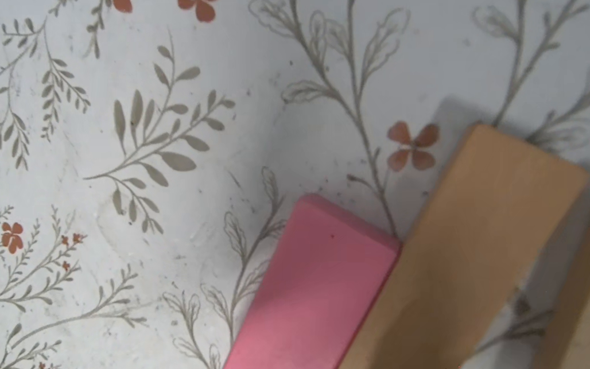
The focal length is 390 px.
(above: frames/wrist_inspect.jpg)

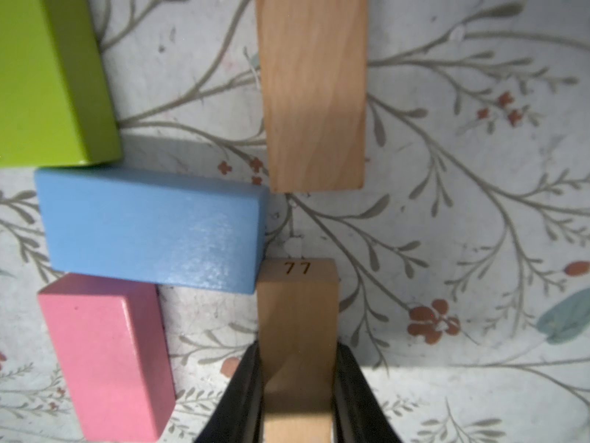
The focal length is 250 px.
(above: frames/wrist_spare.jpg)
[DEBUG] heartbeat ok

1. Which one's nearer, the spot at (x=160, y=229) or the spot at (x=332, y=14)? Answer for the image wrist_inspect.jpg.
the spot at (x=332, y=14)
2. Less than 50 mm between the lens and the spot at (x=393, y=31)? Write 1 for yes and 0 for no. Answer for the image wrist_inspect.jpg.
0
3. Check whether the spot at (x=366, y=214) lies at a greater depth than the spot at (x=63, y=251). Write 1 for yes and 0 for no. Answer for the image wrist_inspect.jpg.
0
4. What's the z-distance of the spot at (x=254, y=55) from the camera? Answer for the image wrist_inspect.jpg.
121 mm
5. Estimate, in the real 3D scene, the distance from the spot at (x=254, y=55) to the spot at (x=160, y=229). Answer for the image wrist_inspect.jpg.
65 mm
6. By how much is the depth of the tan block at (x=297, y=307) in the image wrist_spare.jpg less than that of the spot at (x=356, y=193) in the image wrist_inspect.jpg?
39 mm
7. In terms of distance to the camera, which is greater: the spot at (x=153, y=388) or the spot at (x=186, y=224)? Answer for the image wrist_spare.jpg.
the spot at (x=153, y=388)
